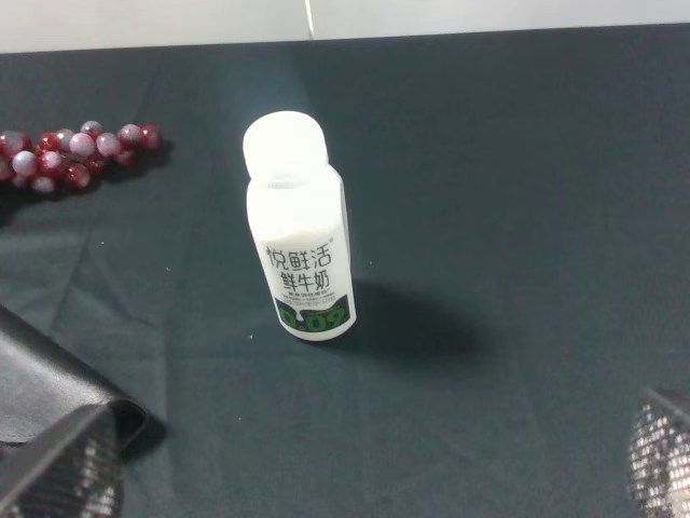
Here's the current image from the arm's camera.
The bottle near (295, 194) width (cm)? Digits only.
5.2
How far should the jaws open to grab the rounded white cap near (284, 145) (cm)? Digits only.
4.0
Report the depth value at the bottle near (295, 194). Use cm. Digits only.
33.3
